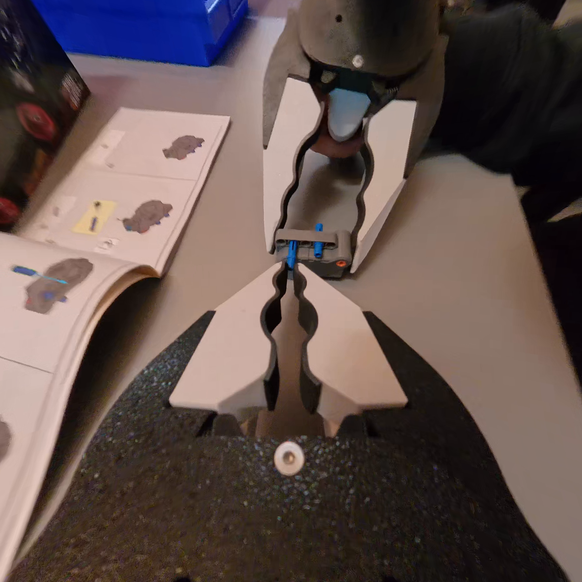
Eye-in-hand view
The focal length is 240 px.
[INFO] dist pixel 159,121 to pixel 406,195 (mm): 270
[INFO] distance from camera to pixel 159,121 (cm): 26.5
